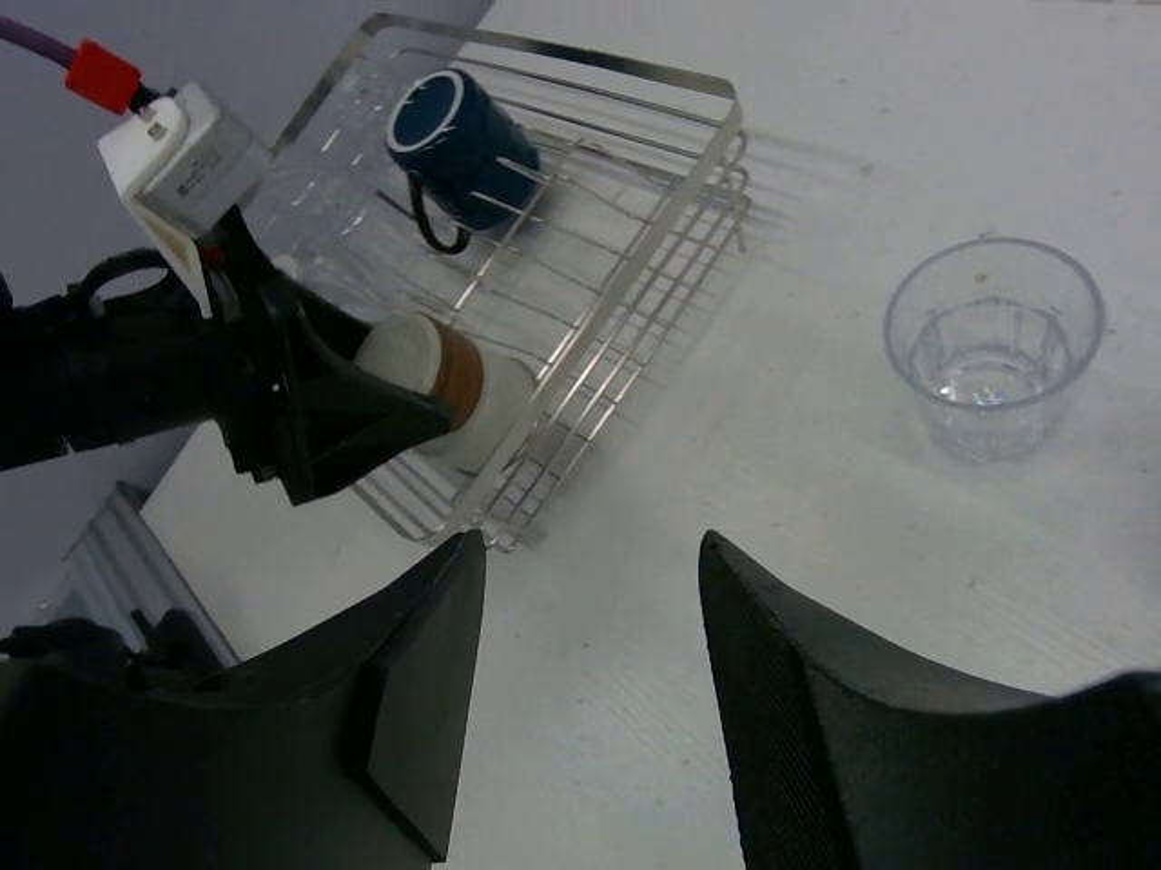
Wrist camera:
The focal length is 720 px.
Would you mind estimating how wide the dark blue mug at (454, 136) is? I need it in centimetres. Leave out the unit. 8.5
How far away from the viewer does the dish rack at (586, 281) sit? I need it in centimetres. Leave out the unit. 52.5
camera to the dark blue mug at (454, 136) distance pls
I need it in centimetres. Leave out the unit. 48.6
